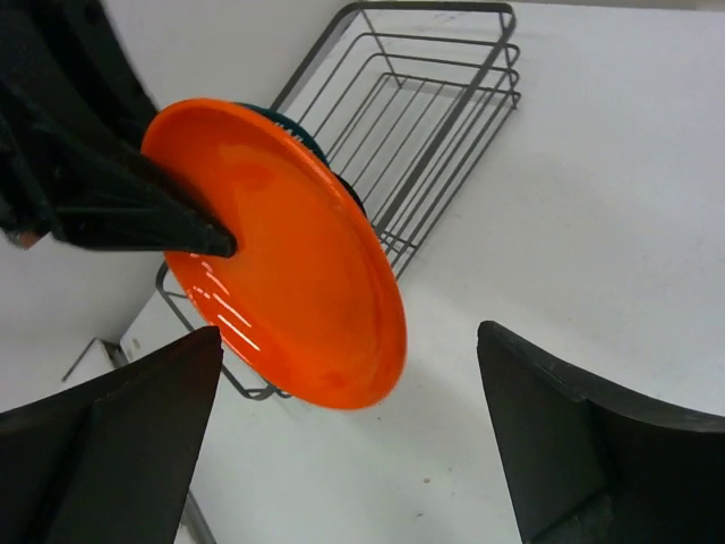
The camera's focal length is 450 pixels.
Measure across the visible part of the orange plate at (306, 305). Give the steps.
Actual size: about 14.5 cm
Edge pixels: (164, 109), (383, 397)
Apparent size = sqrt((383 - 164)^2 + (397 - 109)^2) = 362 px
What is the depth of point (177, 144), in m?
0.19
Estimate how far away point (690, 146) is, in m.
0.36
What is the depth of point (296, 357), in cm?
23.5
